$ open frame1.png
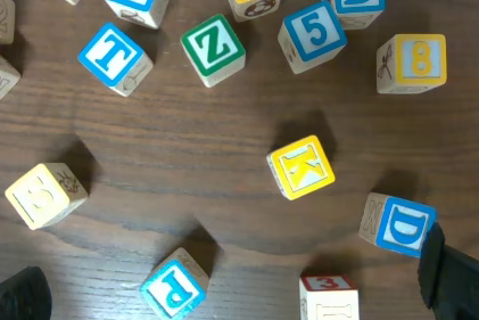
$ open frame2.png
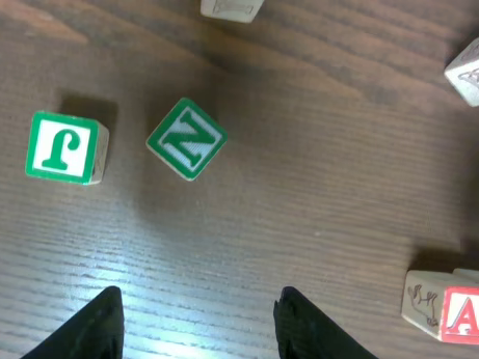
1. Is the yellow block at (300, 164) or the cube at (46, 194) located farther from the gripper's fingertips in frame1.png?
the cube
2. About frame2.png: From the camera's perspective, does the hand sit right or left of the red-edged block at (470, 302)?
left
